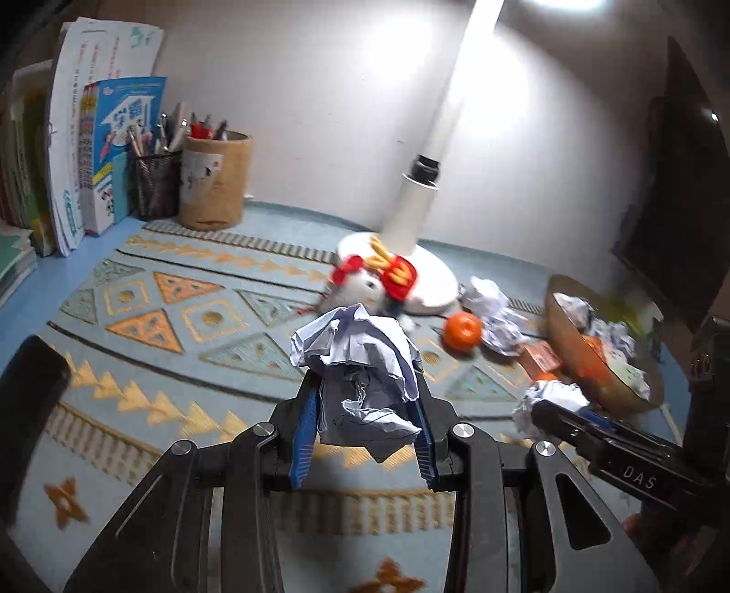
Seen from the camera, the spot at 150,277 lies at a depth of 22.8 cm.
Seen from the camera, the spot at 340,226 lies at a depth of 41.1 cm.
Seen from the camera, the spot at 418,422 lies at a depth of 8.6 cm.
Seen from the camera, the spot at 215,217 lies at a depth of 31.1 cm.
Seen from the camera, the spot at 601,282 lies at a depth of 48.5 cm.
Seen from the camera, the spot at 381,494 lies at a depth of 14.7 cm.
